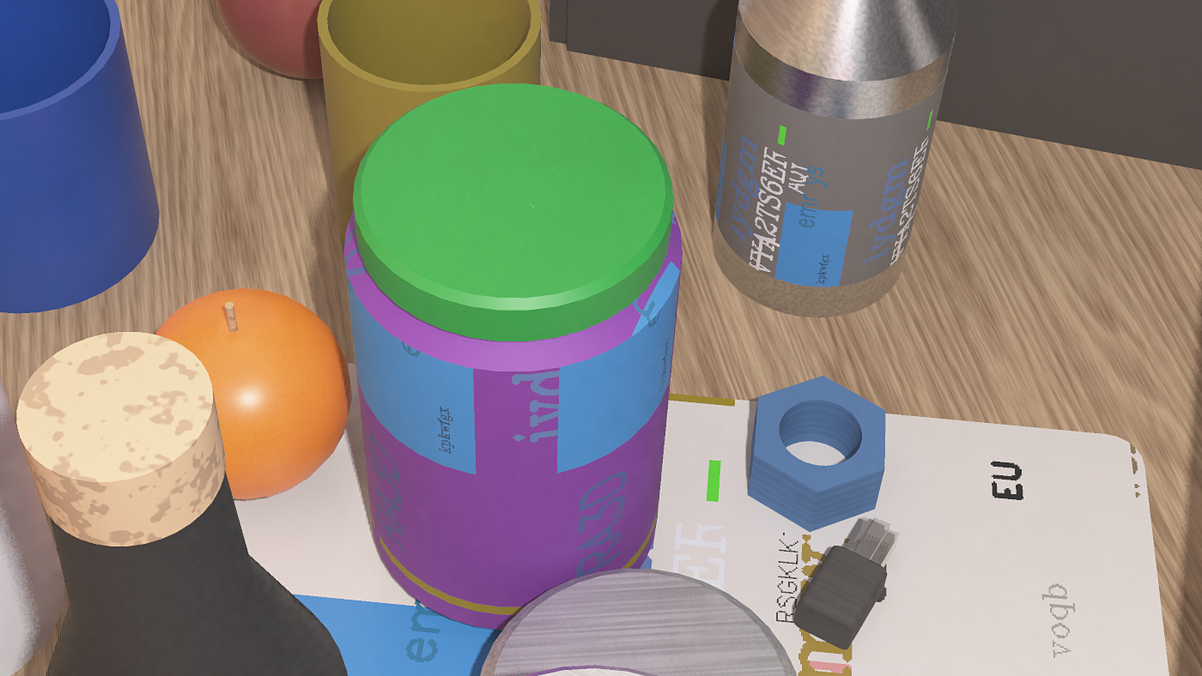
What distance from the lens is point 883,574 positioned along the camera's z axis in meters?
0.54

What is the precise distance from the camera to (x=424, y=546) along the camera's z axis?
513 mm

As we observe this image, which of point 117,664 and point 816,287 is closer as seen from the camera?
point 117,664

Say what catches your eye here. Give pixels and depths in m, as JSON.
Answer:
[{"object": "jar", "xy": [512, 343], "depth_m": 0.446}]

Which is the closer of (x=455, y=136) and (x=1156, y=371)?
(x=455, y=136)

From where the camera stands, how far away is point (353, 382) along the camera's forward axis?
59.7 centimetres

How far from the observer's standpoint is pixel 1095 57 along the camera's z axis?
2.126 ft

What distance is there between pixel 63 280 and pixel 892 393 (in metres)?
0.27

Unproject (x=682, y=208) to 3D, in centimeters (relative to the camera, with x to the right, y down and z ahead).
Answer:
(2.8, -4.5, 65.2)

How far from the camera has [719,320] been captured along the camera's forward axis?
619 mm

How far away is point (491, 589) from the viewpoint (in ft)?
1.70

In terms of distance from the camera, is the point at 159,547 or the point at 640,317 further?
the point at 640,317

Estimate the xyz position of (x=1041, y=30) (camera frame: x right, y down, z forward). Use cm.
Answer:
(15.0, -10.5, 64.5)

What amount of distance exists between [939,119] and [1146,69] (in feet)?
0.25

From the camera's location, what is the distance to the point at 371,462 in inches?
20.23

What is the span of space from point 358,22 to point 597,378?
0.642 feet

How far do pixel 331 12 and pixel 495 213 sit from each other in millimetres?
156

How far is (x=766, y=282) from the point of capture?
616 mm
